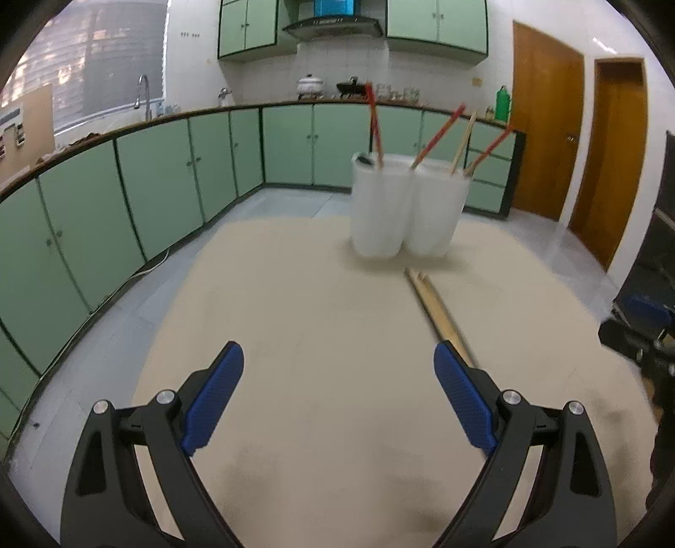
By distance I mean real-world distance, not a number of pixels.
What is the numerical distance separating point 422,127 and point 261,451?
1995mm

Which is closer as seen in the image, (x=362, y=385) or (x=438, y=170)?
(x=362, y=385)

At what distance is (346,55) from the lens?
1763 millimetres

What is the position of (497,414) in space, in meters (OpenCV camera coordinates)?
(0.051, 0.044, 0.063)

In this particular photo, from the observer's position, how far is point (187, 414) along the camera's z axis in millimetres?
62

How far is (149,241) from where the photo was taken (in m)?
1.092

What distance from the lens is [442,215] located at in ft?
1.001

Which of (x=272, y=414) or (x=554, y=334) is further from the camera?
(x=554, y=334)

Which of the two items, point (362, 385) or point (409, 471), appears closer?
point (409, 471)

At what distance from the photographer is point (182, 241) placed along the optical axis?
1395mm

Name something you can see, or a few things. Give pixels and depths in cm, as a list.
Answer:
- beige table [295,337]: 22.9 cm
- white two-compartment utensil holder [407,207]: 29.6 cm

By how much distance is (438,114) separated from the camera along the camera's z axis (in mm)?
1500

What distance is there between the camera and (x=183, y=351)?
20.4cm

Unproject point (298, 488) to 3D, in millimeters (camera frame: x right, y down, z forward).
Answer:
(-27, 136, 123)

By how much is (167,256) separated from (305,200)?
110.2 centimetres

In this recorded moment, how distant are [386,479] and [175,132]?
1.574m

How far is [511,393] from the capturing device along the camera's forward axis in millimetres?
67

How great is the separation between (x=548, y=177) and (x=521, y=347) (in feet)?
9.222
